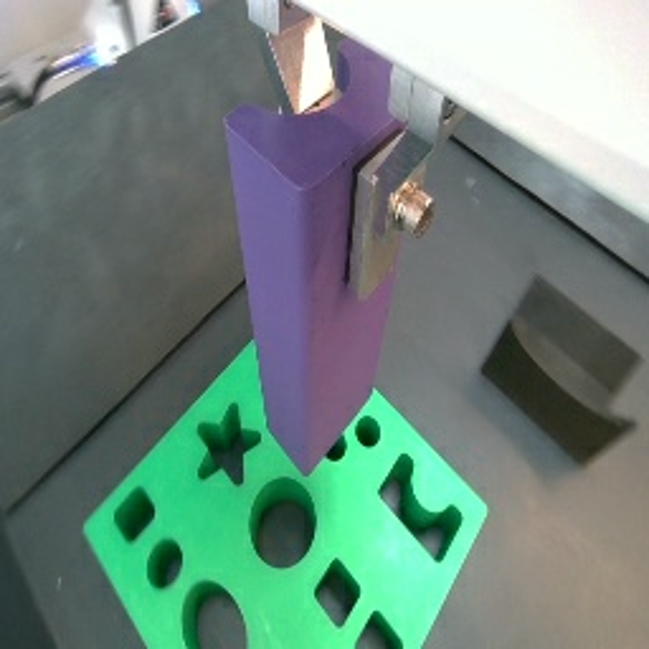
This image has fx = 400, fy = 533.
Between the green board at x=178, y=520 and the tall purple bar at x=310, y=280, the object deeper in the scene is the green board.
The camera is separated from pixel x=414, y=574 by 30 cm.
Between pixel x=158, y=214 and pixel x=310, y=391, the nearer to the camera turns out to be pixel x=310, y=391.
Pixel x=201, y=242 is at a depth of 41 cm.
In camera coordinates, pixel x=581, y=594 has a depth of 34 cm.
